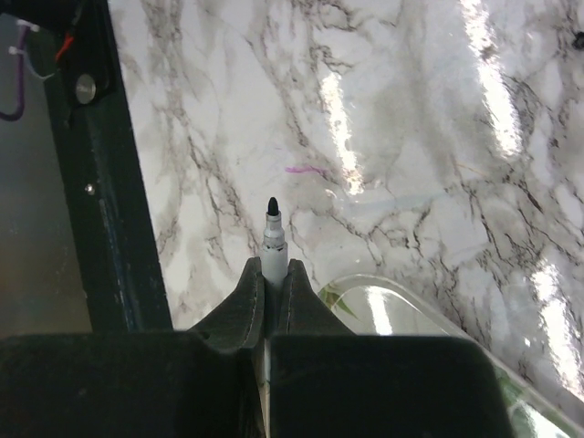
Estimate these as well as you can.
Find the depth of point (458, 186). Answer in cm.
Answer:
Point (458, 186) sits about 21.6 centimetres away.
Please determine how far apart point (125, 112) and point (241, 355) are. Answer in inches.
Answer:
It's about 13.9 inches.
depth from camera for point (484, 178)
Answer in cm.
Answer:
Close to 20.9 centimetres.
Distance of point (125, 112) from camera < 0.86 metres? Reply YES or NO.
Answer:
YES
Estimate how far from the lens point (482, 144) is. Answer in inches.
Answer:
Roughly 8.2 inches from the viewpoint.
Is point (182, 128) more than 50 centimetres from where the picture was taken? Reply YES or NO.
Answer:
NO
